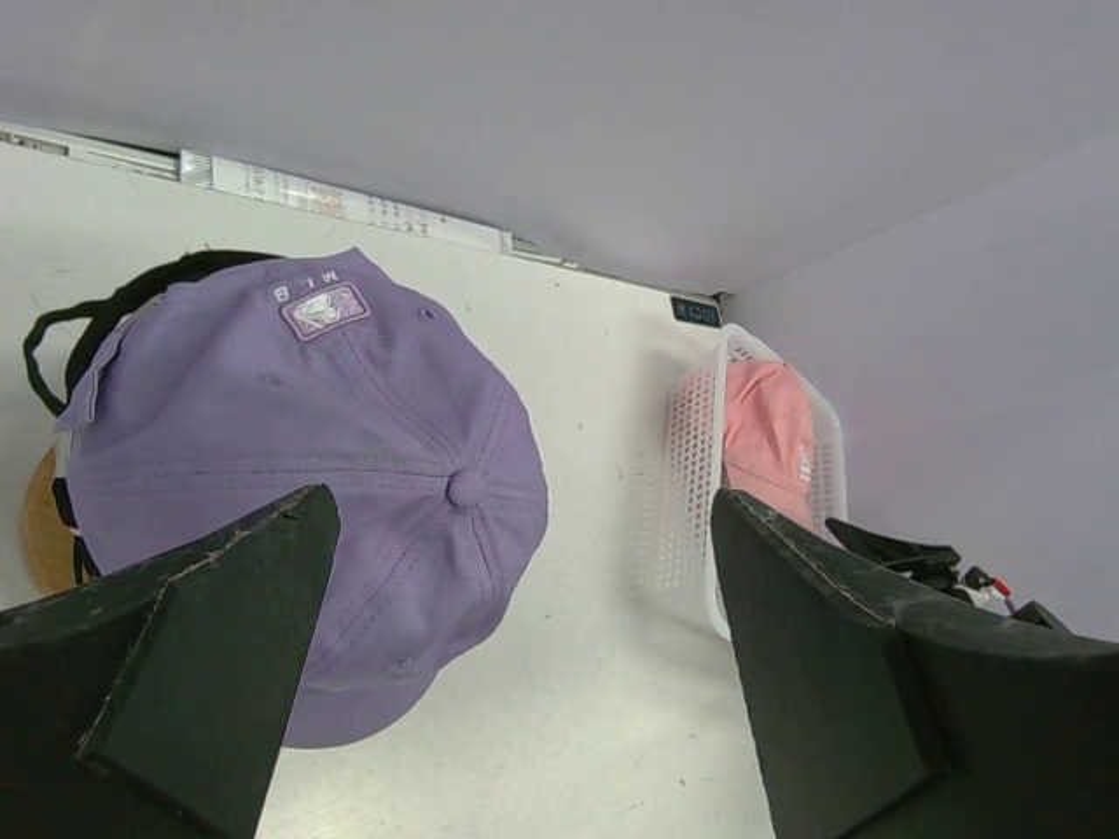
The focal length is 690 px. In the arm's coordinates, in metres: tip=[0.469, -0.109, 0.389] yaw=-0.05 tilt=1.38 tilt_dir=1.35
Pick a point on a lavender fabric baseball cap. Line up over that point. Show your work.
Lavender fabric baseball cap: pixel (273, 376)
Where the gripper would land: (117, 644)
Offset right in the picture ≈ -0.023 m (measured parallel to the ground, though from here the point appears right of the landing spot)
Offset up in the picture ≈ 0.065 m
Picture right, in the arm's axes = (cos(yaw), sin(yaw)) = (cos(-0.05), sin(-0.05)) = (0.999, -0.050)
Picture up, in the arm's axes = (-sin(yaw), cos(yaw)) = (0.050, 0.999)
Move = offset right * picture right + offset up * picture up = -0.023 * (0.999, -0.050) + 0.065 * (0.050, 0.999) = (-0.020, 0.066) m
Target = tip + move = (0.469, -0.109) + (-0.020, 0.066) = (0.449, -0.043) m
Length of the move = sqrt((-0.020)^2 + 0.066^2) = 0.069 m
Lined up to begin with (within 0.02 m)? 0.069 >= 0.02, so no
